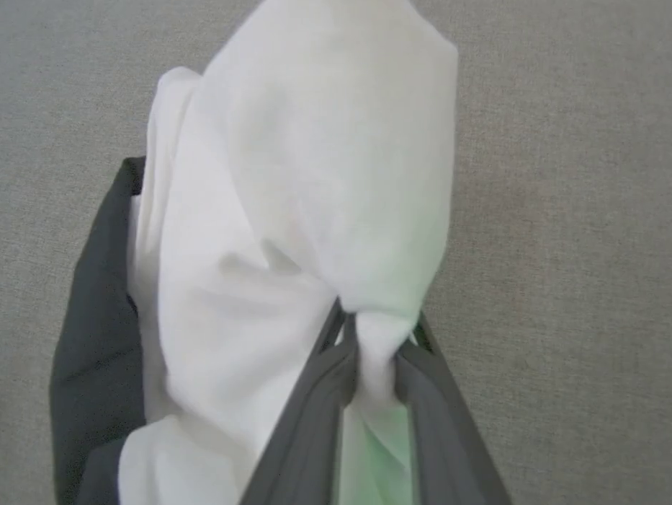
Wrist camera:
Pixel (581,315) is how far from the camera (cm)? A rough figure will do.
15 cm
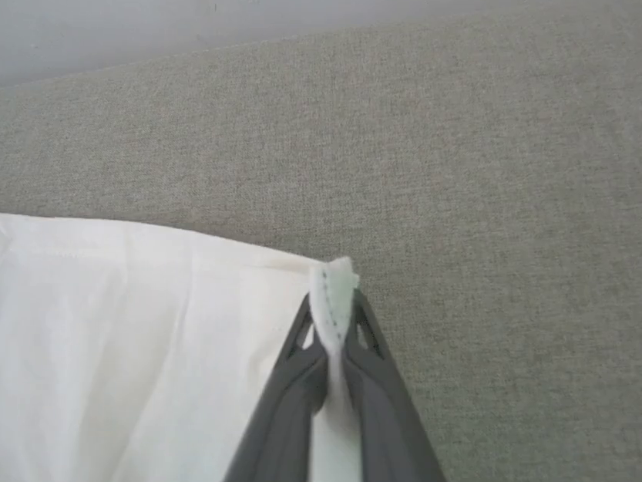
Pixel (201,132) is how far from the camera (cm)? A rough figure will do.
21 cm
